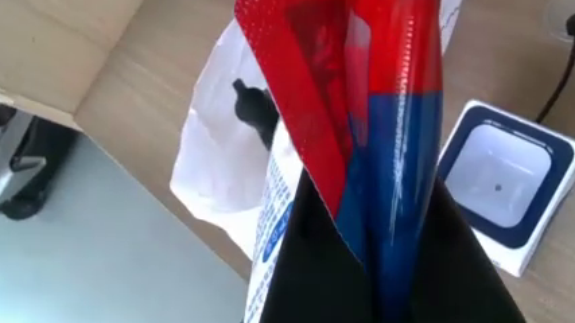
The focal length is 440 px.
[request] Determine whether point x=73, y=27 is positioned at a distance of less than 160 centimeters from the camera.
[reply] Yes
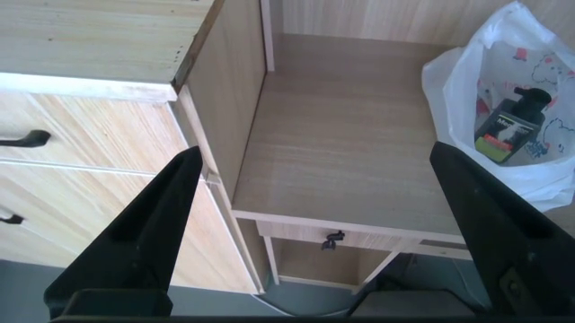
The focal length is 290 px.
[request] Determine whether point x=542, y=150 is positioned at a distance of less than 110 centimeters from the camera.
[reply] Yes
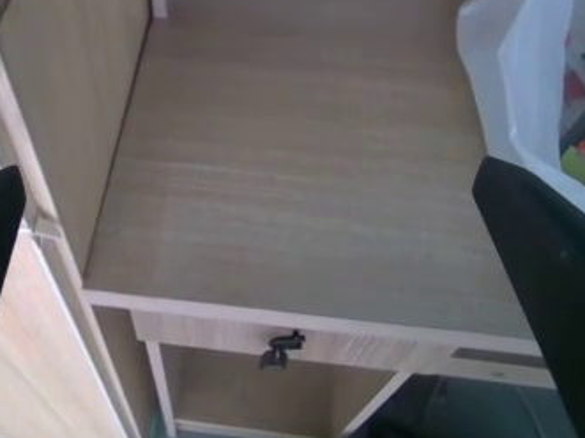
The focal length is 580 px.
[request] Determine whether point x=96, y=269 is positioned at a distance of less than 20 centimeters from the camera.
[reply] No
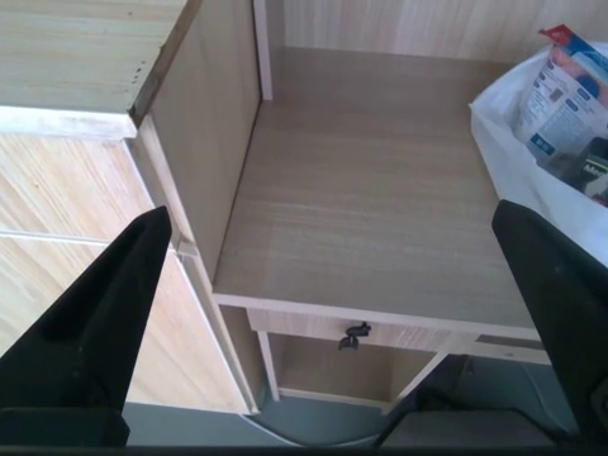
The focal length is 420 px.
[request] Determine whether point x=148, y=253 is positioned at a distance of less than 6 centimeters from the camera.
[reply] No
